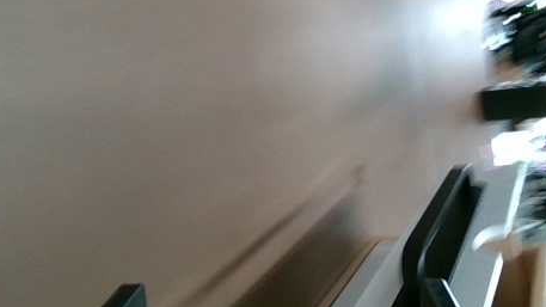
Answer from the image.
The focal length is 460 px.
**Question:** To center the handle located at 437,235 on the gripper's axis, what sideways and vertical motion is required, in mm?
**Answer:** right: 115mm / down: 61mm

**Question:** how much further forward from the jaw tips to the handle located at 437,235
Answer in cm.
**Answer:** ~22.8cm

